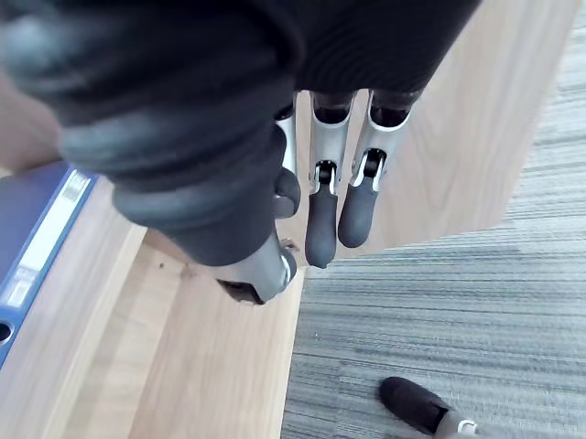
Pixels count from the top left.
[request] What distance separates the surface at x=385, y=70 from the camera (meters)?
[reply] 0.075 m
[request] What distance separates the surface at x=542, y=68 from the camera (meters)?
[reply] 0.274 m
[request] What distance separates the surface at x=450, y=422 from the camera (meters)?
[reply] 0.463 m
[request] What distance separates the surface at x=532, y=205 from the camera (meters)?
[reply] 0.564 m
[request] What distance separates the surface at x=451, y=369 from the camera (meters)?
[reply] 0.504 m
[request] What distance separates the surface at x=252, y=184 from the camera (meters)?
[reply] 0.067 m
